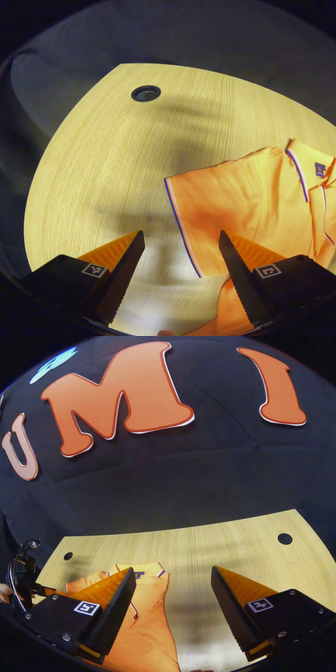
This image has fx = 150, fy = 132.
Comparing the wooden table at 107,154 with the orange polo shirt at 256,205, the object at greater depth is the wooden table.
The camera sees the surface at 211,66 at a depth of 10.2 inches.
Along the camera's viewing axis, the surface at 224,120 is 9.0 inches out.
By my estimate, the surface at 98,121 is 9.3 inches from the camera.
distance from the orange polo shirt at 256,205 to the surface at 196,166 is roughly 4.2 inches
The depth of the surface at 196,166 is 7.9 inches.
